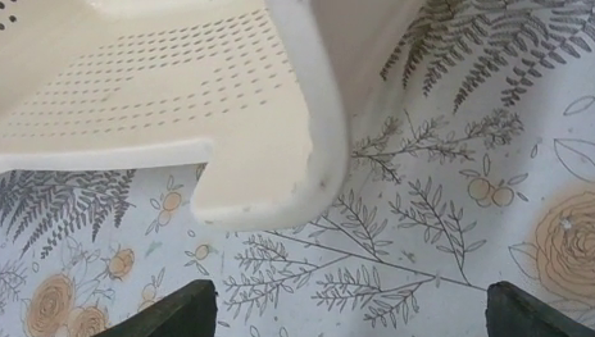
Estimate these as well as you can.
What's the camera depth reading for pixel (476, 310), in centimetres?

19.2

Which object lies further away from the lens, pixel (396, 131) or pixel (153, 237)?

pixel (153, 237)

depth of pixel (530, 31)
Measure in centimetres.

23.5

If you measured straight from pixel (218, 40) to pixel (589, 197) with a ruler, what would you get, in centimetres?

20.9

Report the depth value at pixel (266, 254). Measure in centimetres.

25.7

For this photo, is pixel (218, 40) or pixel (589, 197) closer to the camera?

pixel (589, 197)

